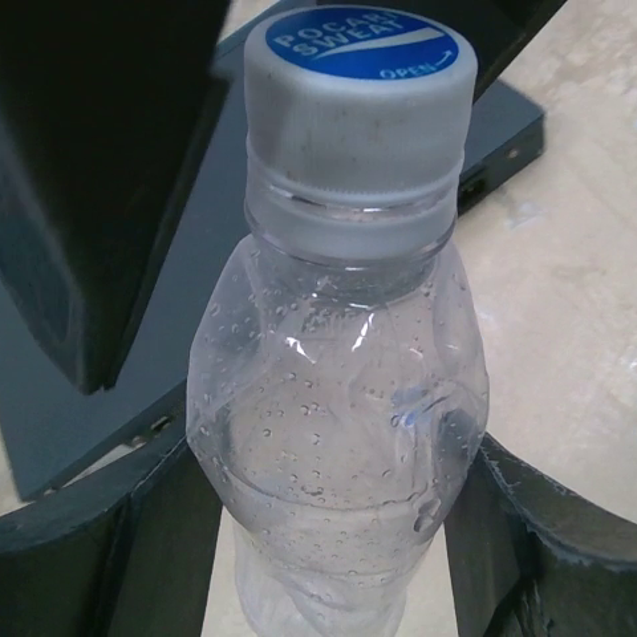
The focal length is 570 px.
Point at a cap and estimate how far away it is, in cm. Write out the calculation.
Location: (358, 72)
Edges: (245, 97), (466, 129)
Size in pixels = √((466 - 245)² + (129 - 97)²) = 223 px
Physical size ≈ 2.8 cm
Distance from the camera = focal length · physical size / size in pixels = 570 · 2.8 / 223 = 7.2 cm
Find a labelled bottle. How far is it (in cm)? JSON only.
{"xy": [339, 384], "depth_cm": 9.0}
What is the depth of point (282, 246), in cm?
8.1
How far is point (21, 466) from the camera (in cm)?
38.4
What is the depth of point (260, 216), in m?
0.08
